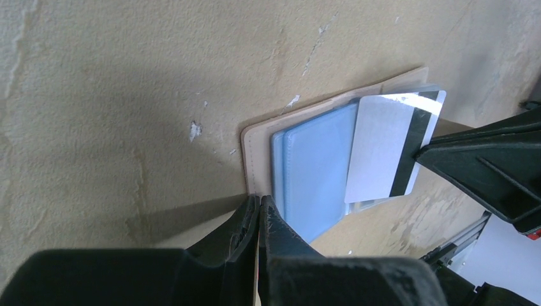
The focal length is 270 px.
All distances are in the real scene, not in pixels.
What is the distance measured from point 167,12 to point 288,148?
8.1 cm

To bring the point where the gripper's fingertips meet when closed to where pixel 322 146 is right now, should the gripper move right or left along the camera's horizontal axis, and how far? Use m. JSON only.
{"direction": "right", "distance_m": 0.036}

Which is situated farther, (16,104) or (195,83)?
(195,83)

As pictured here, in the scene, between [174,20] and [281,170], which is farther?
[281,170]

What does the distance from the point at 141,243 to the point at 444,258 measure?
1.807 feet

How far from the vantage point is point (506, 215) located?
0.608 ft

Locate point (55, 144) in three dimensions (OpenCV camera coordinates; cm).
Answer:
(-7.2, -0.4, 8.9)

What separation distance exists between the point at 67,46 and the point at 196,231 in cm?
9.5

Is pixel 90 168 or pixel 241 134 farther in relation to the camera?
pixel 241 134

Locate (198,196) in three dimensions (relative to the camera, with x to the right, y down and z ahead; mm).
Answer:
(-36, 19, 132)

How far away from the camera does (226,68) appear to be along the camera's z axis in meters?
0.113

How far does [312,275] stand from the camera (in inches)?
1.22

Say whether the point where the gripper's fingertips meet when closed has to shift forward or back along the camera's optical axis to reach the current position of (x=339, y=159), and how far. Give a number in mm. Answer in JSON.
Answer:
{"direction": "forward", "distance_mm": 28}

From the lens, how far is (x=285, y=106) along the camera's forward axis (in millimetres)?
141

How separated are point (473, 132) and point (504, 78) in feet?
0.722

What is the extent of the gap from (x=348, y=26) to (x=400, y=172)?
109 millimetres

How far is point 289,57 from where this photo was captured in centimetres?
13.0

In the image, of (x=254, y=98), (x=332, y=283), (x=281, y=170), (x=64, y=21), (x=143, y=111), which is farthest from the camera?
(x=281, y=170)

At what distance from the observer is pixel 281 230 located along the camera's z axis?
9.3 centimetres

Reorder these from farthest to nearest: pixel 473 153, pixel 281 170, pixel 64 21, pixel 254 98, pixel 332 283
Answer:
pixel 473 153
pixel 281 170
pixel 254 98
pixel 64 21
pixel 332 283

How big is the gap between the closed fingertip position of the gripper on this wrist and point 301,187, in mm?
29

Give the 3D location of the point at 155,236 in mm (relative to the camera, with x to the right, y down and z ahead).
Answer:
(-55, 37, 126)

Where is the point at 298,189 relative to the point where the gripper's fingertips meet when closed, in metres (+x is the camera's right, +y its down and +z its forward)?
(0.022, -0.005, 0.014)

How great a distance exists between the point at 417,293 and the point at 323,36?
13.1cm

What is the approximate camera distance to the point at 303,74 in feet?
0.457

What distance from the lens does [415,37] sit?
0.603 feet

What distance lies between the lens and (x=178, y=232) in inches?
5.24
